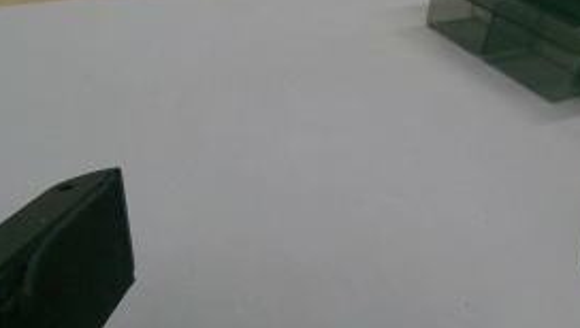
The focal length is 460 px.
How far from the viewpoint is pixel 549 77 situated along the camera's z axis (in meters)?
0.263

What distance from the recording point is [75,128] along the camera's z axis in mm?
235

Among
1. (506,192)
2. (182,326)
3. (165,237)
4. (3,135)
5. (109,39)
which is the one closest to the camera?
(182,326)

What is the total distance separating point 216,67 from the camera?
0.291m

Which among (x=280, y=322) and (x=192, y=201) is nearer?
(x=280, y=322)

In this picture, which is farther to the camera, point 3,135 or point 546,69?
point 546,69

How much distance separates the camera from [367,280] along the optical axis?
0.165 m

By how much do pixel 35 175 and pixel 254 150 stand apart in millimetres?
98

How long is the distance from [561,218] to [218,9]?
283 millimetres

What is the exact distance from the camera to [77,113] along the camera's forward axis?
0.809ft

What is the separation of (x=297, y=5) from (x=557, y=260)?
28.0 cm

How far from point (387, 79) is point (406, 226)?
0.125 meters

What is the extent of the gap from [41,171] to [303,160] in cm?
11.8

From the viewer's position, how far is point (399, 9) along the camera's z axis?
14.86 inches

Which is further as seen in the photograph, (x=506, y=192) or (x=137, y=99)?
(x=137, y=99)

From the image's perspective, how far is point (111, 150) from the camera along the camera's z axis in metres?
0.222

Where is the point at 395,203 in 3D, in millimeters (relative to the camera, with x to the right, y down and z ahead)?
(46, 17, 197)

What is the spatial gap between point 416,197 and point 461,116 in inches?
3.06

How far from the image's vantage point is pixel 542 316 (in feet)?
0.504

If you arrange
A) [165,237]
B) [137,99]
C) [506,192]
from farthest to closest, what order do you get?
[137,99], [506,192], [165,237]

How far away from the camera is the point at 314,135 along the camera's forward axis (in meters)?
0.236

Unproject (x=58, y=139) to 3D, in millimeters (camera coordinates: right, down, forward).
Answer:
(-112, -12, 228)

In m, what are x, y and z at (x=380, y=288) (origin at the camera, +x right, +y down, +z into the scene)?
(0.032, 0.045, 0.163)
